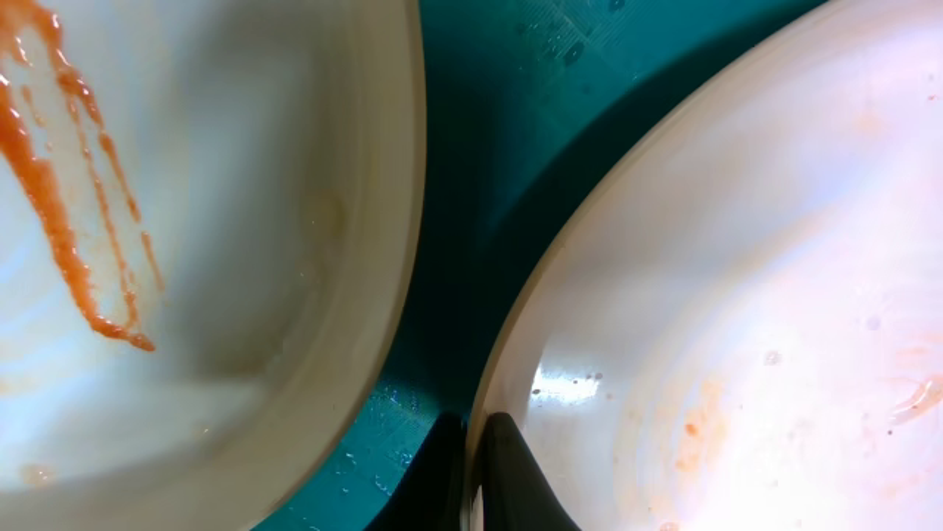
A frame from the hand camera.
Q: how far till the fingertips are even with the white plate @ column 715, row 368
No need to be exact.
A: 6 mm
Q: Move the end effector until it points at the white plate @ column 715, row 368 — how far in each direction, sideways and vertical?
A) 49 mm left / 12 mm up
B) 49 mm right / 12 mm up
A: B
